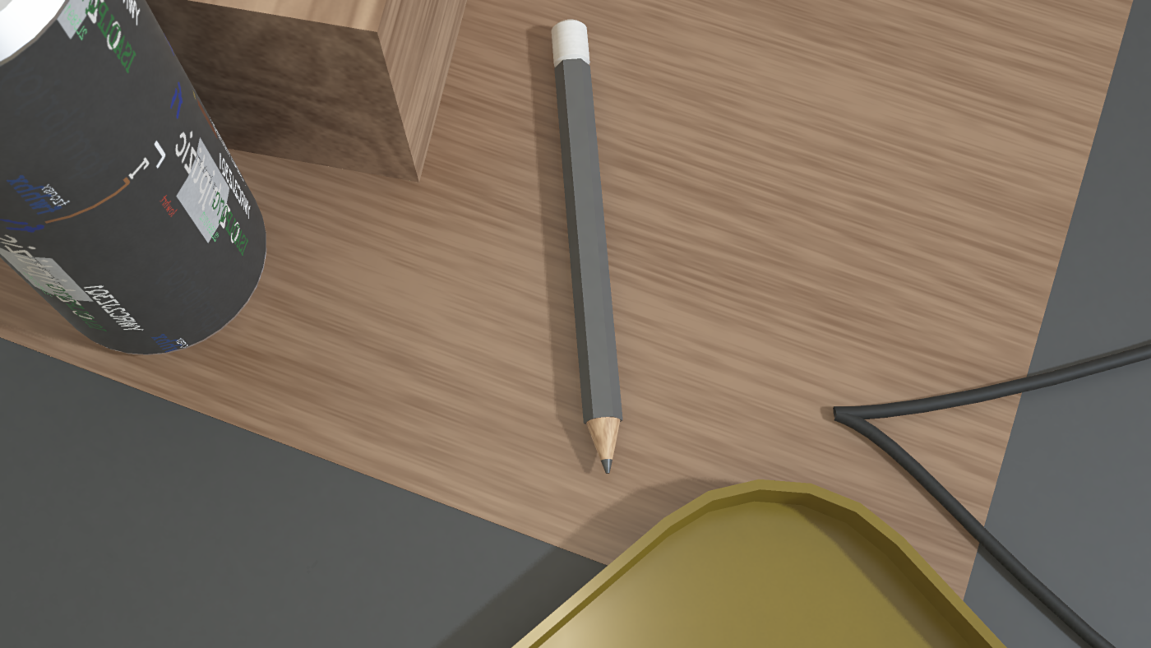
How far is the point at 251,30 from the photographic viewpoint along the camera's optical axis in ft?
0.954

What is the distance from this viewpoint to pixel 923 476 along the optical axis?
31.6 cm

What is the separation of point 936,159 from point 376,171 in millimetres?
141

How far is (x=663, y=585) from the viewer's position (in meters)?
0.309

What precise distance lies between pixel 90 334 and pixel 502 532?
0.349ft

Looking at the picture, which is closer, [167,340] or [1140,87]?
[167,340]

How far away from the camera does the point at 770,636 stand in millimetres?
305

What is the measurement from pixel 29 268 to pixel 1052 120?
0.805ft

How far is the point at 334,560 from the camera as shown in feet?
1.035

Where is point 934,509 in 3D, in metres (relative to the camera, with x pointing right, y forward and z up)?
(0.082, 0.317, -0.043)

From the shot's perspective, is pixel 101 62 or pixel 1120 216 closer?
pixel 101 62

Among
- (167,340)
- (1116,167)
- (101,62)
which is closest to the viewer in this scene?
(101,62)

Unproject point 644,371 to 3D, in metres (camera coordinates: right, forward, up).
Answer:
(0.016, 0.329, -0.011)

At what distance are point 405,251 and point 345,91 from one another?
4.8cm

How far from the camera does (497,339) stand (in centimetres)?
33.3

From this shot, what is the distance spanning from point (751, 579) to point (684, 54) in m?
0.137

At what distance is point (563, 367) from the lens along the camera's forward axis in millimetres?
330

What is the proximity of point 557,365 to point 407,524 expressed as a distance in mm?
51

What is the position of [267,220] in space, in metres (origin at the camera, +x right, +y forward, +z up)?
(-0.077, 0.344, 0.026)

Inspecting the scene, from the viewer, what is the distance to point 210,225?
0.296m

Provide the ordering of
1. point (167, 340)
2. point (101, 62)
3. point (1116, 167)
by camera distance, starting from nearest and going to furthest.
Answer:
1. point (101, 62)
2. point (167, 340)
3. point (1116, 167)

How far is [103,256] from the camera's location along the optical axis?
0.275m
